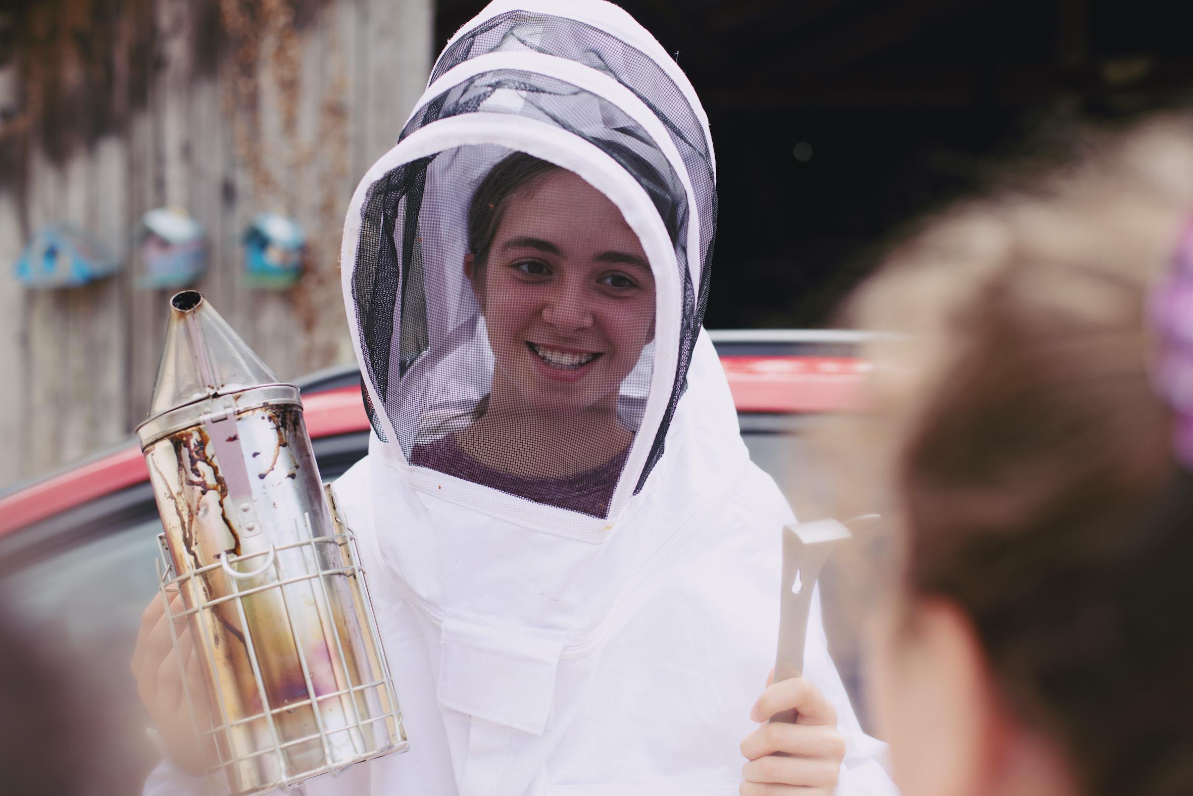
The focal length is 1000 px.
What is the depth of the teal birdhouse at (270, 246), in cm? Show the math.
Endpoints: (272, 212), (272, 289)
Real size ~ 34.6 cm
Size in the image = 289 - 212 = 77 px
Depth = focal length * real size / size in the image = 1000 * 34.6 / 77 = 449.4 cm
